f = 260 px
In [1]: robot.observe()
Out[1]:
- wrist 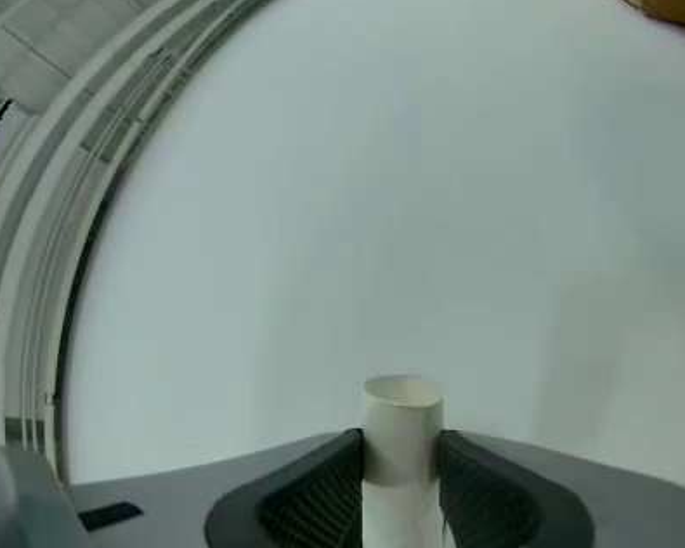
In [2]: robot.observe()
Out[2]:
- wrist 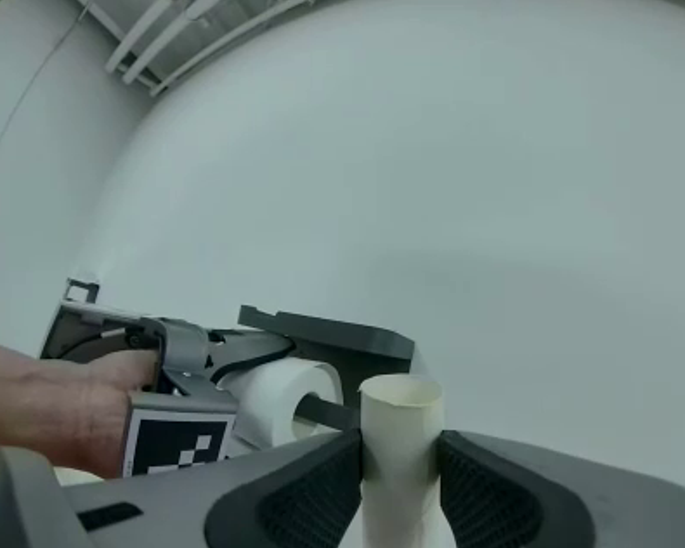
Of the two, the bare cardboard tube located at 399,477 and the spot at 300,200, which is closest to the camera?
the bare cardboard tube located at 399,477
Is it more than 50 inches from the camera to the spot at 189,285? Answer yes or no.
no
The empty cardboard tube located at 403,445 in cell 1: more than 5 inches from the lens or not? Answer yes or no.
no
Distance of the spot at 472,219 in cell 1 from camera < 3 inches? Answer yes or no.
no
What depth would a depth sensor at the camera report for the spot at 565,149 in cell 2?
about 9.4 inches
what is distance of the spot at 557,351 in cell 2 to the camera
about 7.4 inches
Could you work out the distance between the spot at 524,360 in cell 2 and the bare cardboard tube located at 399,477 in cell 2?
about 7.4 inches
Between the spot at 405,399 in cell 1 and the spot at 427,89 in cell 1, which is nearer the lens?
the spot at 405,399 in cell 1
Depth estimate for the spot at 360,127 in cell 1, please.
about 12.3 inches
